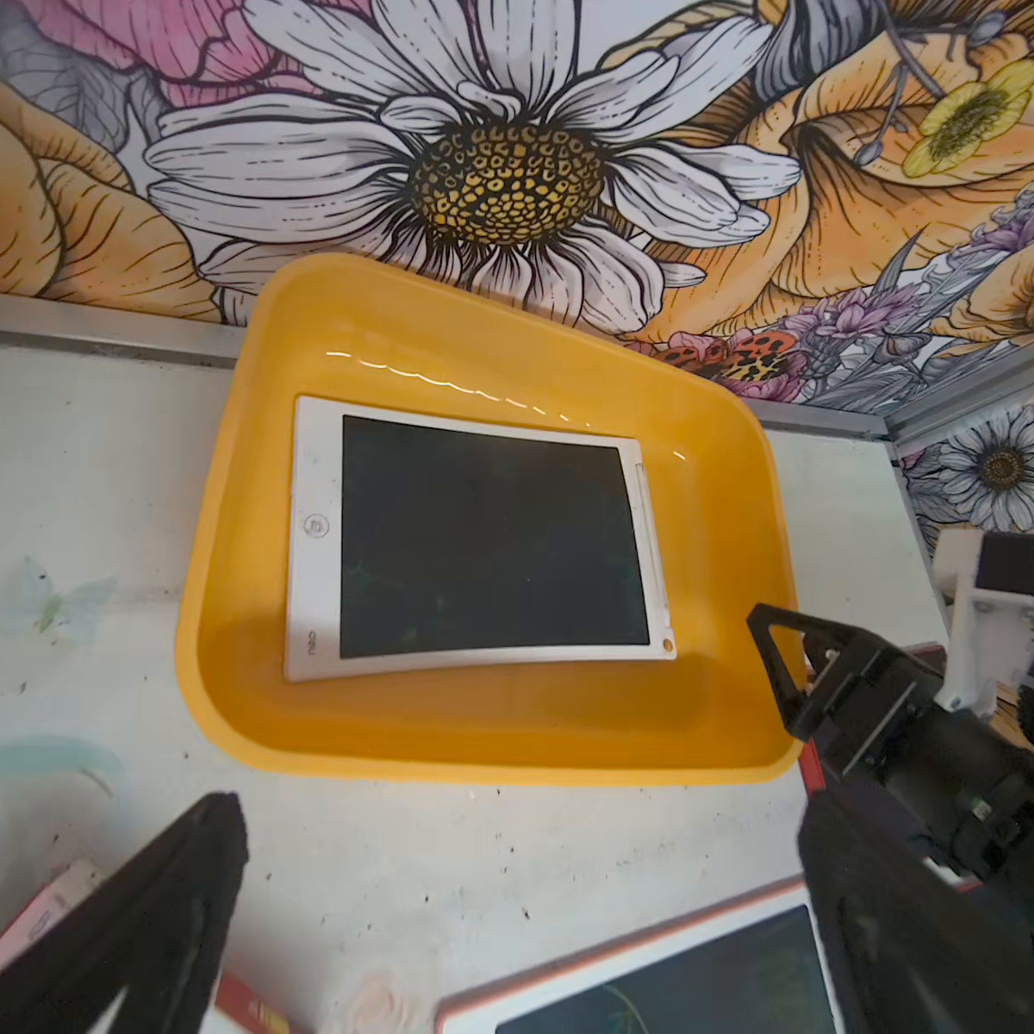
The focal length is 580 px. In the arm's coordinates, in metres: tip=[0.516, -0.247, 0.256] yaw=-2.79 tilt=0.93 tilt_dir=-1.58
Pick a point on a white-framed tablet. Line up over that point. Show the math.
White-framed tablet: pixel (475, 547)
Going straight down, the gripper lands at: (351, 782)
Error right in the image ≈ 0.071 m
Error up in the image ≈ 0.122 m
Image right, in the arm's axes = (cos(yaw), sin(yaw)) = (cos(-2.79), sin(-2.79)) = (-0.939, -0.344)
Image up, in the arm's axes = (-sin(yaw), cos(yaw)) = (0.344, -0.939)
Move = error right × image right + error up × image up = 0.071 × (-0.939, -0.344) + 0.122 × (0.344, -0.939) = (-0.025, -0.139) m
New position = tip + move = (0.516, -0.247) + (-0.025, -0.139) = (0.491, -0.386) m
Distance to move = √((-0.025)² + (-0.139)²) = 0.141 m
Lined up already (within 0.02 m)? 0.141 ≥ 0.02, so no
